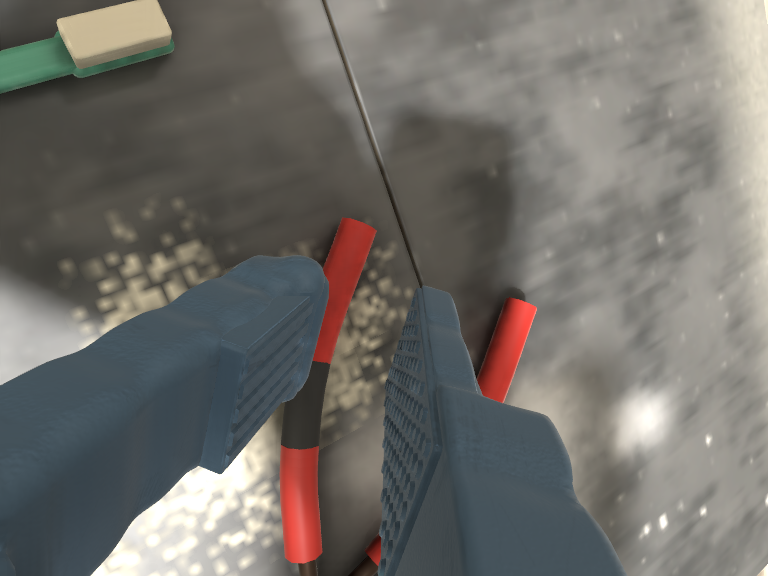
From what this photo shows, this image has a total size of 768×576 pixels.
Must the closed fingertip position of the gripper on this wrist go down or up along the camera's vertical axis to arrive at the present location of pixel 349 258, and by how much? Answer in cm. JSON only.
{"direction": "up", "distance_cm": 2.2}

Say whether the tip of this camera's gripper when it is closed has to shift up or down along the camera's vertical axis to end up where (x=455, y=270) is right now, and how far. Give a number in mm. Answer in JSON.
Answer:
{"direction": "up", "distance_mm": 20}

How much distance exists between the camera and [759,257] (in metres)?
0.285

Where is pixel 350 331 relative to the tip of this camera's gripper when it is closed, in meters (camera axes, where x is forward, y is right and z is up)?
(0.038, -0.015, -0.002)

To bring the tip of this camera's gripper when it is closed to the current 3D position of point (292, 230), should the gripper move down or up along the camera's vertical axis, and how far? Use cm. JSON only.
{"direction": "up", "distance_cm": 3.2}

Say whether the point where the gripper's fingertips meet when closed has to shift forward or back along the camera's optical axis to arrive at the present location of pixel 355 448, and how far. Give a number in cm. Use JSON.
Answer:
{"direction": "forward", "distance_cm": 4.2}

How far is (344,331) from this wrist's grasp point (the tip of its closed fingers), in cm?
4.1

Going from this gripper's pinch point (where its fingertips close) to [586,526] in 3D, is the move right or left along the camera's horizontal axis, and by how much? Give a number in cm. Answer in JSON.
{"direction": "right", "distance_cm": 2.1}

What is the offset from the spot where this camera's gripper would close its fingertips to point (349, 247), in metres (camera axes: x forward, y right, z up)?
(0.023, -0.015, 0.026)

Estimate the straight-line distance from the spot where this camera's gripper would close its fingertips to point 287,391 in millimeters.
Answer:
35

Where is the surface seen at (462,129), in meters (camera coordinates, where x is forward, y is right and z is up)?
(0.197, 0.029, 0.059)

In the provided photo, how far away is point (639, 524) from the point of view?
256 millimetres

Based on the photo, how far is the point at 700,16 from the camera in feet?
0.824

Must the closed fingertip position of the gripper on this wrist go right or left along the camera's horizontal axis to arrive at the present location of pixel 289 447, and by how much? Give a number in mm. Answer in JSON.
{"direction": "left", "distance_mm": 33}

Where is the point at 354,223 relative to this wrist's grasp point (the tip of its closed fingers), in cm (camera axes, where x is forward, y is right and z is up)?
(2.4, -1.3, 3.4)

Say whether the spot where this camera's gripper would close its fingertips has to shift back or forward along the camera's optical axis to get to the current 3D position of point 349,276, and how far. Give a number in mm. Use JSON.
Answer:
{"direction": "forward", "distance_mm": 24}

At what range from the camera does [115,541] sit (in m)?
0.077

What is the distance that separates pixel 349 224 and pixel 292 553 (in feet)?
0.349
